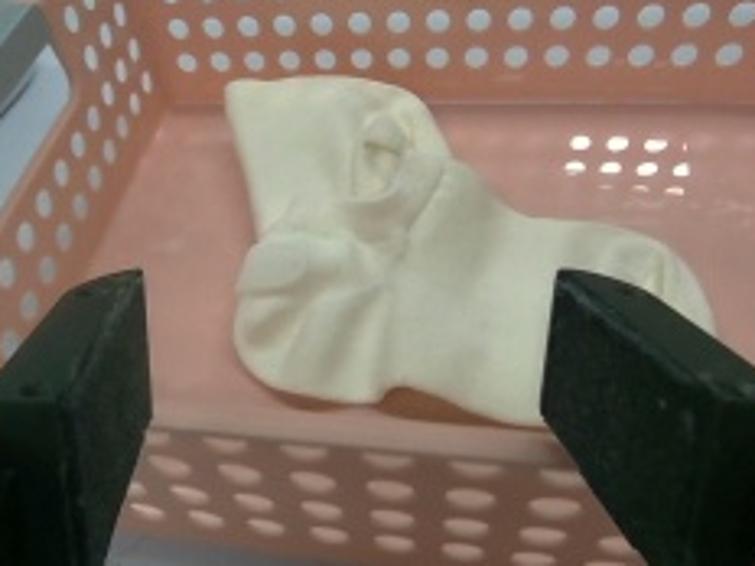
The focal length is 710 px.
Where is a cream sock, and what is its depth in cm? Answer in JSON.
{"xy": [401, 274], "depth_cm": 21.8}
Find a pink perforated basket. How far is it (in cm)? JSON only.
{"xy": [512, 4], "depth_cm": 25.8}
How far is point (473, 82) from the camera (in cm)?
28.3
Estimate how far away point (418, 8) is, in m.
0.266
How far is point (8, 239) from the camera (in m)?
0.214
